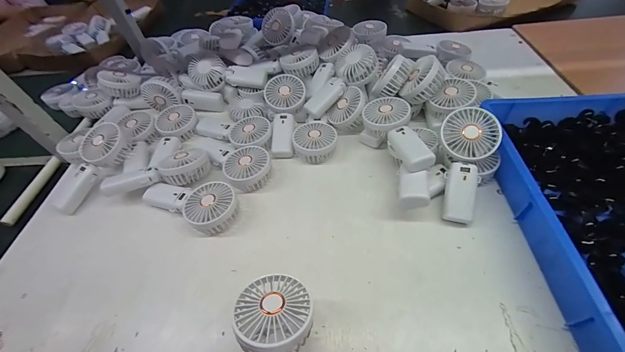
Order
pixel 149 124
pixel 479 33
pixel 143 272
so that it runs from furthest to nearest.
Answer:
pixel 479 33, pixel 149 124, pixel 143 272

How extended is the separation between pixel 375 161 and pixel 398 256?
196 millimetres

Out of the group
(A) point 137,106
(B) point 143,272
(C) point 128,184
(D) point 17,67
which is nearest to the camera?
(B) point 143,272

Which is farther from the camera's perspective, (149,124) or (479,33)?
(479,33)

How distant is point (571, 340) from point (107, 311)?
2.017ft

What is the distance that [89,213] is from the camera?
1.709 feet

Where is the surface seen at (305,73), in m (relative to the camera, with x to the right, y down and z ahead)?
(-0.017, -0.235, 0.633)

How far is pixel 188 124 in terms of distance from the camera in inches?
24.03

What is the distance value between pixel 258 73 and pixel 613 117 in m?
0.718

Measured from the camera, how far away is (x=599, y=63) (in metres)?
0.789

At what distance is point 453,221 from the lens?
0.442 meters

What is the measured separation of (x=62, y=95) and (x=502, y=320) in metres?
1.169

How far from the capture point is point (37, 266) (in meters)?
0.463

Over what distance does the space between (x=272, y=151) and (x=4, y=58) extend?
1.223 metres

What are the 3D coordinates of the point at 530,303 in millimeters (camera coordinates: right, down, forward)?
(288, 168, 364)

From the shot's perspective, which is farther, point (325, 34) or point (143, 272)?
point (325, 34)

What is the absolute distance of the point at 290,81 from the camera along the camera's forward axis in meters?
0.606

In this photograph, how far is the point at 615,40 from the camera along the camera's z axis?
0.839 meters

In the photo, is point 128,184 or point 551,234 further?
point 128,184

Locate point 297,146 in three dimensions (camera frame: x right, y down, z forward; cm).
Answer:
(-2.9, -5.7, 53.2)

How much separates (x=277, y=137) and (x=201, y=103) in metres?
0.253

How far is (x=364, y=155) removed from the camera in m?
0.563

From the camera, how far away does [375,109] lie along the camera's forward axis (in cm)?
53.6
